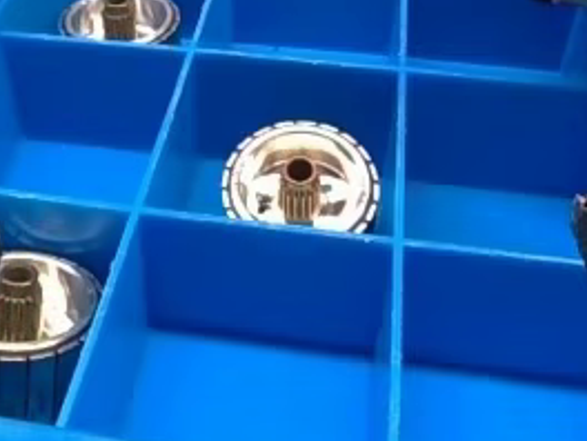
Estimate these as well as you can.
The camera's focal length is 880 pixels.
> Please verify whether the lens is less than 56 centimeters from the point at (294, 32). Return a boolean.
True
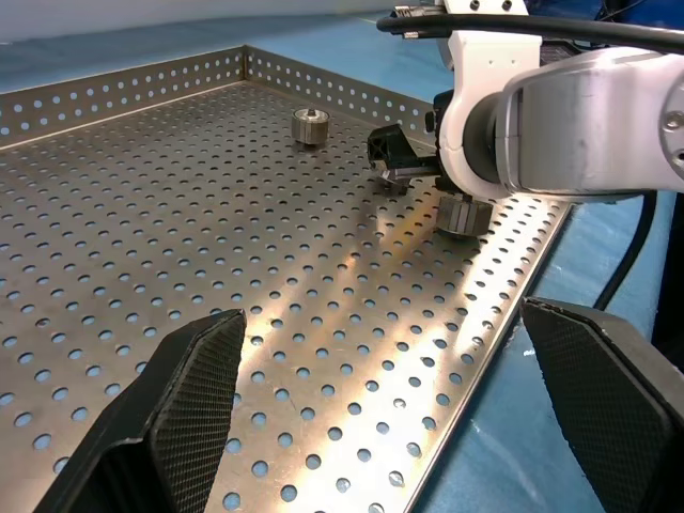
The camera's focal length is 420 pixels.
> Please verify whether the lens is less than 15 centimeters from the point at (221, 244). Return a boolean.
False
